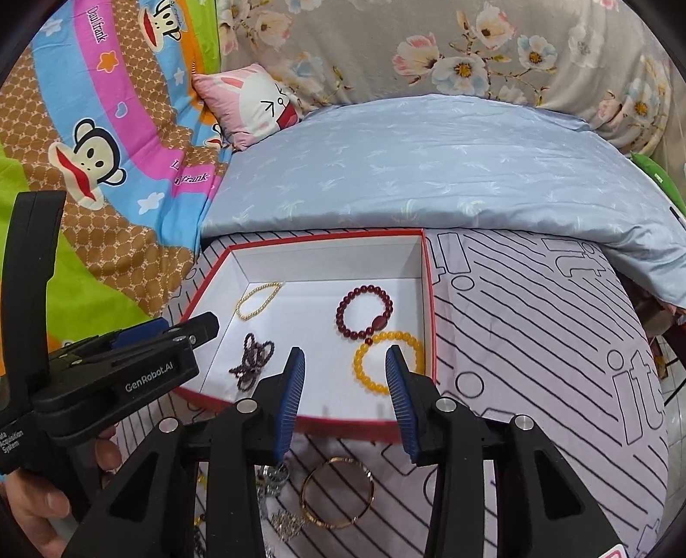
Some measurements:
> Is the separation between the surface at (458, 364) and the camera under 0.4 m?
Yes.
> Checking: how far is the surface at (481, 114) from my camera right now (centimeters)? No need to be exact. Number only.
67
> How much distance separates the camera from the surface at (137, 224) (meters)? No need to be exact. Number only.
0.39
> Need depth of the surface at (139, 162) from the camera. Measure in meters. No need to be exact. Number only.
0.44
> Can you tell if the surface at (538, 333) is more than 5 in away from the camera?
Yes.
